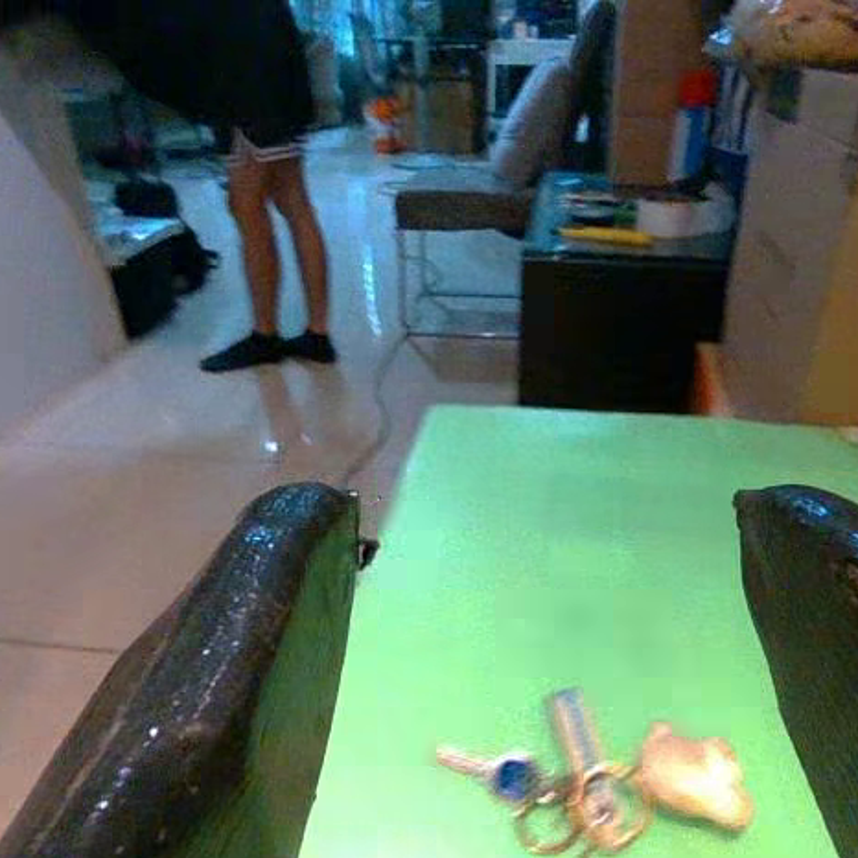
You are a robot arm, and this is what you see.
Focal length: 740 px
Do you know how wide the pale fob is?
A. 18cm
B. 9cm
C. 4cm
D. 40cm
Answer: C
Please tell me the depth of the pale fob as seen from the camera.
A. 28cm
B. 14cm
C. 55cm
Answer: A
